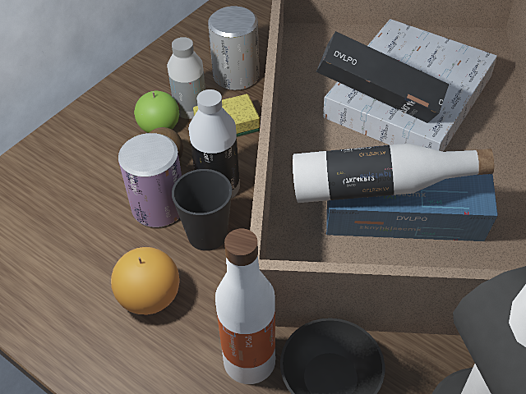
What's the length of the vector from the bowl seen at <332, 359> to the point at <87, 308>? Answer: Approximately 30.3 centimeters.
What's the length of the vector from the box seen at <430, 59> to the bottle seen at <246, 312>? Answer: Approximately 57.9 centimeters.
What's the length of the vector from the point at <463, 103> to the point at <276, 196>? Answer: Approximately 30.4 centimeters.
What's the length of the vector from the point at <497, 318> to the point at <39, 378>? Answer: Approximately 51.3 centimeters.
What's the length of the vector from the point at <218, 128> to the point at <137, 214>? Answer: Approximately 16.3 centimeters.
Which object, the box seen at <430, 59> or the point at <218, 128>, has more distance to the camera? Answer: The box seen at <430, 59>.
